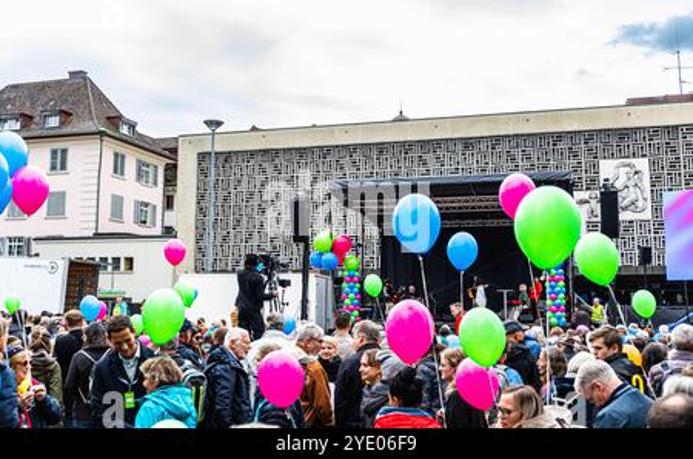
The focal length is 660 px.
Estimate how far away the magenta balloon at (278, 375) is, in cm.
360.2
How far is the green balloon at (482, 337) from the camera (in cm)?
382.8
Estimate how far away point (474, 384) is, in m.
3.799
